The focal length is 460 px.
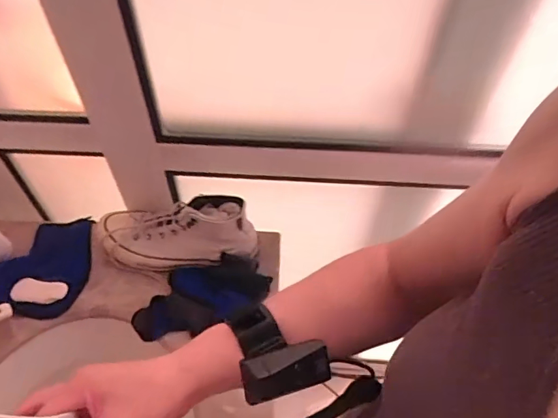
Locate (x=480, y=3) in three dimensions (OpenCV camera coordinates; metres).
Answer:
(0.218, -0.223, 0.512)

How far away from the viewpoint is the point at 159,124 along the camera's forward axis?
0.615 m

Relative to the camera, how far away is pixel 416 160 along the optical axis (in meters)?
0.646

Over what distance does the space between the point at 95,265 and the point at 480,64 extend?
24.26 inches

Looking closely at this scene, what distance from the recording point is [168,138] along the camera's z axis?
0.638m

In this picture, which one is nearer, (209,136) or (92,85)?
(92,85)

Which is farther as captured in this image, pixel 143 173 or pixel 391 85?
pixel 143 173

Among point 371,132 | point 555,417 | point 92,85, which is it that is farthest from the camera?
point 371,132

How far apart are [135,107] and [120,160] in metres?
0.114

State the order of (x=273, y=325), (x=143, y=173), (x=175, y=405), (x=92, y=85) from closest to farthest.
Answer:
(x=175, y=405), (x=273, y=325), (x=92, y=85), (x=143, y=173)

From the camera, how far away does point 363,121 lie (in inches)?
23.87

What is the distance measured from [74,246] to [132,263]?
107 millimetres

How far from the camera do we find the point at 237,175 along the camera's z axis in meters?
0.689

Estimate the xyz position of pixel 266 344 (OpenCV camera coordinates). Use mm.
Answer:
(-11, 112, 379)

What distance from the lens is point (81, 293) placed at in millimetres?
693

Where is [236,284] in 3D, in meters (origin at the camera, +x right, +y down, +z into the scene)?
(-0.064, 0.114, 0.685)

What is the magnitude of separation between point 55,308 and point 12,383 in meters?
0.117

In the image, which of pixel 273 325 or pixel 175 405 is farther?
pixel 273 325

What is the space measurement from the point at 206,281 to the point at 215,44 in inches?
14.19

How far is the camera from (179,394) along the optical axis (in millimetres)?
351

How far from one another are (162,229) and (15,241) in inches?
11.35

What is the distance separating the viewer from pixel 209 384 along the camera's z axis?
1.179 feet

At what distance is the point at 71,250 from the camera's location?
0.725 metres
